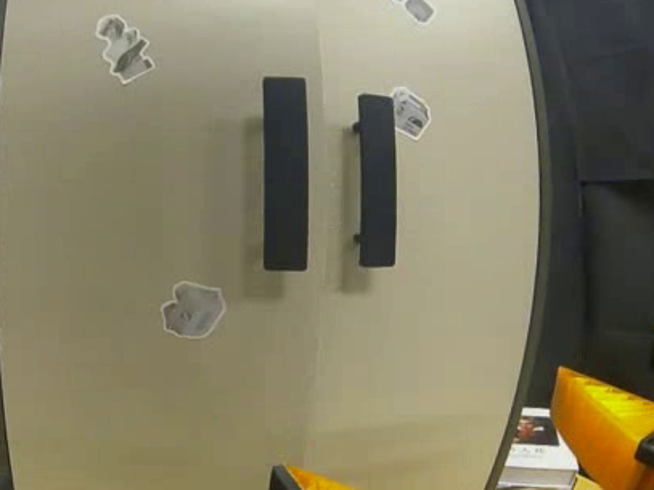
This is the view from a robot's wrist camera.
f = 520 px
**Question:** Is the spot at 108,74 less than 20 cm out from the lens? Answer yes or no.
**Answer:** no

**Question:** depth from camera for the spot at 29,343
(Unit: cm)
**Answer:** 31.7

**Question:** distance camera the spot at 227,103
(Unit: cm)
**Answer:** 33.2

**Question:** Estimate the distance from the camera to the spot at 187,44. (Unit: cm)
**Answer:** 32.3

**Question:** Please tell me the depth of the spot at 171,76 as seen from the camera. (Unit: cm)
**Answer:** 32.3

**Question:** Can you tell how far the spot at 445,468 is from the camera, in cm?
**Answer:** 45.1

